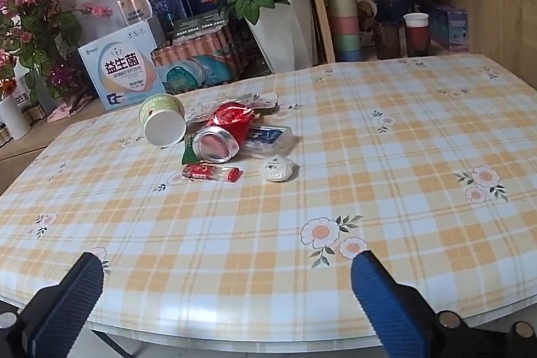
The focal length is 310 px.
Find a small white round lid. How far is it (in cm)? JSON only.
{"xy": [277, 168], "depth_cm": 37.5}
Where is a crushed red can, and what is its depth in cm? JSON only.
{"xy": [223, 134], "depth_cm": 40.7}
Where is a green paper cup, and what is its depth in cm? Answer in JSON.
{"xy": [163, 121], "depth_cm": 50.7}
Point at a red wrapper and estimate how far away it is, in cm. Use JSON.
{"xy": [213, 173], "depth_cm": 41.9}
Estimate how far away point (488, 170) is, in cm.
27.1
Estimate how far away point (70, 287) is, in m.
0.084
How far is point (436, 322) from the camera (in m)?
0.063
